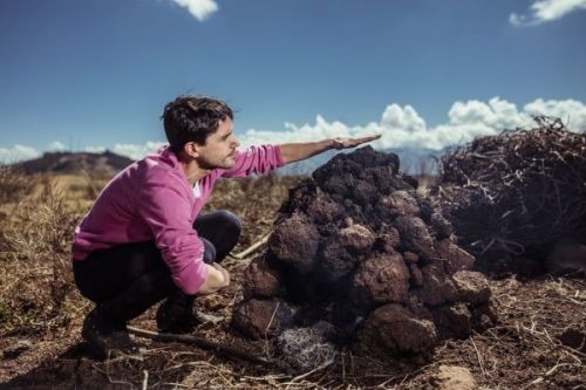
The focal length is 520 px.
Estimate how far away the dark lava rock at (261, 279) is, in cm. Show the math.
Endpoints: (263, 254), (263, 298)
Physical size ≈ 26.5 cm
Size in pixels = 298 − 254 = 44 px
Depth = focal length × physical size ÷ size in pixels = 520 × 26.5 ÷ 44 = 313.2 cm
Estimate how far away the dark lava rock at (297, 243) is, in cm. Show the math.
Endpoints: (275, 228), (317, 253)
Physical size ≈ 29.1 cm
Size in pixels = √((317 − 275)² + (253 − 228)²) = 49 px
Depth = focal length × physical size ÷ size in pixels = 520 × 29.1 ÷ 49 = 308.8 cm
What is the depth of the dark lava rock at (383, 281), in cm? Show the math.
Endpoints: (353, 278), (409, 278)
Physical size ≈ 31.1 cm
Size in pixels = 409 − 353 = 56 px
Depth = focal length × physical size ÷ size in pixels = 520 × 31.1 ÷ 56 = 288.8 cm
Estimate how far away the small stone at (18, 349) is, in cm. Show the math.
Endpoints: (1, 358), (30, 341)
Physical size ≈ 20.7 cm
Size in pixels = √((30 − 1)² + (358 − 341)²) = 34 px
Depth = focal length × physical size ÷ size in pixels = 520 × 20.7 ÷ 34 = 316.6 cm
